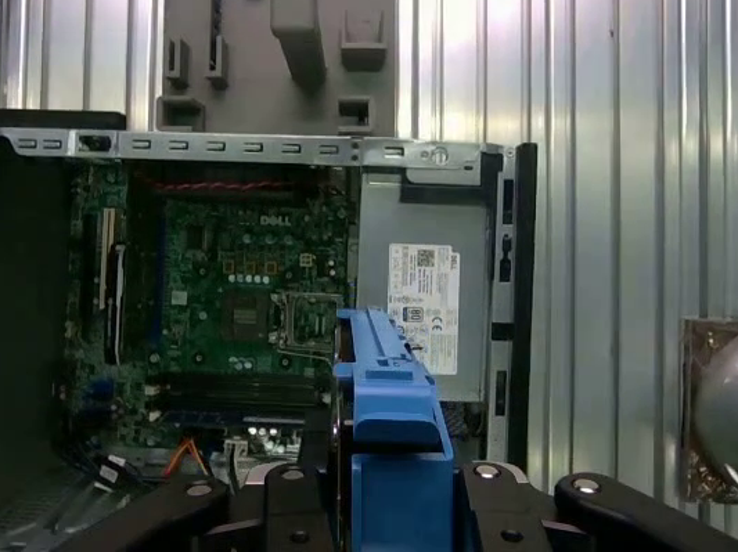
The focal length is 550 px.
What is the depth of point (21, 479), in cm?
40.4
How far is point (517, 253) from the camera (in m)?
0.318
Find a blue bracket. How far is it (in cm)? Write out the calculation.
Position in the image: (400, 461)
Edge pixels: (353, 434), (445, 425)
Size in the image = sqrt((445 - 353)^2 + (434 - 425)^2) = 92 px
True size ≈ 2.1 cm
Depth = focal length * true size / size in the image = 550 * 2.1 / 92 = 12.6 cm
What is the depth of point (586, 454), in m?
0.485
